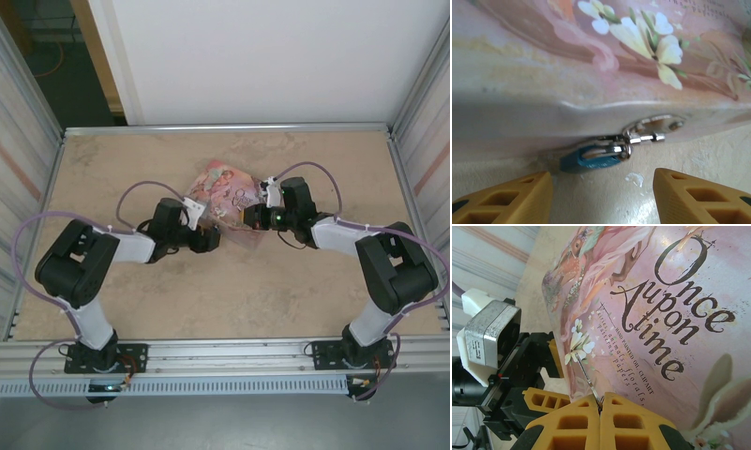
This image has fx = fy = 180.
Q1. Left/right offset of the tiny blue padlock at column 590, row 161 with respect to the end effector, in inches? Number only. Positive means right.
A1. -0.3

Q2. Give the depth of the tiny blue padlock at column 590, row 161 relative to the camera. (in inches) Number only.
A2. 3.5

Q3. Up or down from the gripper's aim in the wrist cam: how far to the tiny blue padlock at column 590, row 161, in inches? Number only. Positive means down.
A3. -0.5

